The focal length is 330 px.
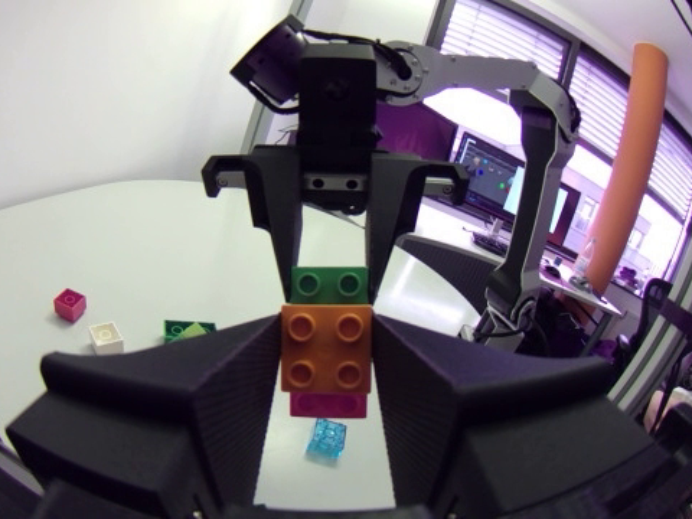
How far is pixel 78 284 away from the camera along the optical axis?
0.331m

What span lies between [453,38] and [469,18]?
234mm

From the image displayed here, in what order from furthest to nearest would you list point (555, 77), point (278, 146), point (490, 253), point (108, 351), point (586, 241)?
point (555, 77)
point (586, 241)
point (490, 253)
point (108, 351)
point (278, 146)

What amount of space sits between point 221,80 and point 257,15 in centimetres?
30.1

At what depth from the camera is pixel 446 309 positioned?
2.280 ft

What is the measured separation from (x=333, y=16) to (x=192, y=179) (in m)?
1.432

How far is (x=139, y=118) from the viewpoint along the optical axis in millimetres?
681

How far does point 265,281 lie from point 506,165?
1.569 metres

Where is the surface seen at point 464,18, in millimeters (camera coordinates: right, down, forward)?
(923, -1745, 1817)

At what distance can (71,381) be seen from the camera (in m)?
0.034

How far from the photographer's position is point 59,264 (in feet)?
1.113

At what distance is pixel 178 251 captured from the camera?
0.518 metres

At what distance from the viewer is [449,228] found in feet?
5.296

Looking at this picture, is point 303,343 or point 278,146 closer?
point 303,343

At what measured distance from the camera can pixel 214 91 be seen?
0.947m

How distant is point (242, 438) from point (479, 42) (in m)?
2.639

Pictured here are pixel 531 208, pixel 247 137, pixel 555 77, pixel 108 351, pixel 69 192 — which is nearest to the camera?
pixel 108 351

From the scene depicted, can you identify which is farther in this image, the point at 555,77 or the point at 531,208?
the point at 555,77

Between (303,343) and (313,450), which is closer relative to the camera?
(303,343)

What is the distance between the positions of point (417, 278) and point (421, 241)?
0.534 meters

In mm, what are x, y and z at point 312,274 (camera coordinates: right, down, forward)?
(-13, 6, 126)

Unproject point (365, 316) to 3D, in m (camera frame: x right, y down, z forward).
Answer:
(0.007, 0.020, 0.112)

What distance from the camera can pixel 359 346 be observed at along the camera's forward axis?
0.110 m
